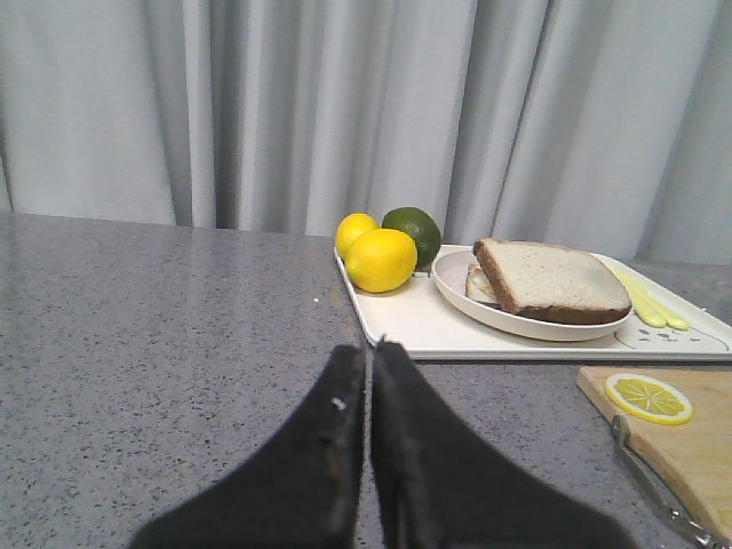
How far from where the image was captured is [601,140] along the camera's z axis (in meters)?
0.744

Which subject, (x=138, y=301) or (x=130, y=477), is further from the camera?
(x=138, y=301)

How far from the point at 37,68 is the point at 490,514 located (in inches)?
27.32

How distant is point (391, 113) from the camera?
70.3 centimetres

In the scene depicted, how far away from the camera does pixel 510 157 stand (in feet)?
2.390

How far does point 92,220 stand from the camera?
2.195 ft

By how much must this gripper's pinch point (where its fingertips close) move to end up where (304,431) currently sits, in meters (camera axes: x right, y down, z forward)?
(-0.008, -0.008, -0.038)

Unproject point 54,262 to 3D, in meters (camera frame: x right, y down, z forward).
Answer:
(-0.302, 0.011, 0.550)

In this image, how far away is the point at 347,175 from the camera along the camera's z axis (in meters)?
0.711

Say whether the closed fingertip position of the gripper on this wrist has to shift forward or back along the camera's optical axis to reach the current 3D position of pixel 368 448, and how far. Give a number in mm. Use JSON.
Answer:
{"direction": "forward", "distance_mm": 166}

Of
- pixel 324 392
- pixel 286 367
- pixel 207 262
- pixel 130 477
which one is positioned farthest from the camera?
pixel 207 262

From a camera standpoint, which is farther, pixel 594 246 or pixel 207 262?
pixel 594 246

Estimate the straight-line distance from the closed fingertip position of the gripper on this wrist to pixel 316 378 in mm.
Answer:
309

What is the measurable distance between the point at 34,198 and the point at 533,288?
22.23 inches

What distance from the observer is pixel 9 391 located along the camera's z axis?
362 mm

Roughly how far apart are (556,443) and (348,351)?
0.320m

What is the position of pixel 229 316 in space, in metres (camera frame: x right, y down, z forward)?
(-0.119, 0.056, 0.489)

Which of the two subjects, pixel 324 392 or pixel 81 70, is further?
pixel 81 70

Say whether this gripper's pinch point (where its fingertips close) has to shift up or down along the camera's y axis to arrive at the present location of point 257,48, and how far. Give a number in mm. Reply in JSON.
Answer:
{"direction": "up", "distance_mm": 259}

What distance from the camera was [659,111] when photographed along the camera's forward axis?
2.365 ft

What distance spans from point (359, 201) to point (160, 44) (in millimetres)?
297

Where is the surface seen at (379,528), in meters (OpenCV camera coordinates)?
(0.006, 0.144, 0.295)

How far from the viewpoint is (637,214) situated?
2.527 ft

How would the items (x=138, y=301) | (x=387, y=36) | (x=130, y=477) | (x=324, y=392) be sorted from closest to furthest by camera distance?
(x=324, y=392), (x=130, y=477), (x=138, y=301), (x=387, y=36)

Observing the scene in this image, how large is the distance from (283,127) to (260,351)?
0.338 meters

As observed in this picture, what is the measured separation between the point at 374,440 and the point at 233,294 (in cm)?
44.1

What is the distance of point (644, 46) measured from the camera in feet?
2.305
